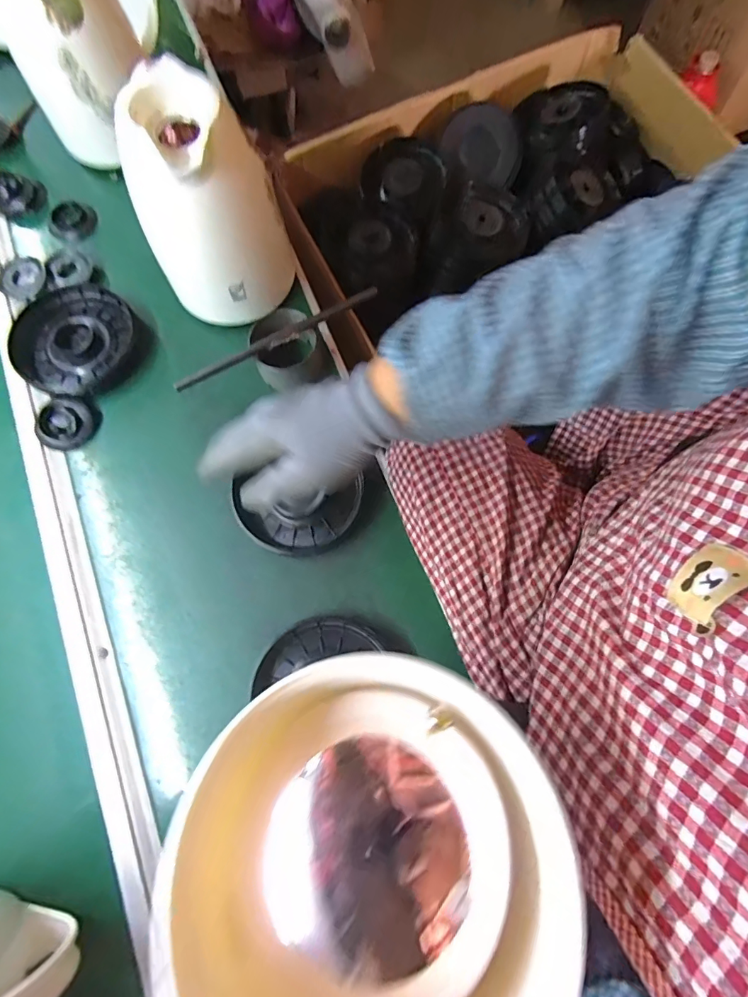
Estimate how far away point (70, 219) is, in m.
0.568
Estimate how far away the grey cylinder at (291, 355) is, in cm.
50.4
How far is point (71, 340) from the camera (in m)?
0.512
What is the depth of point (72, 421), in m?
0.488
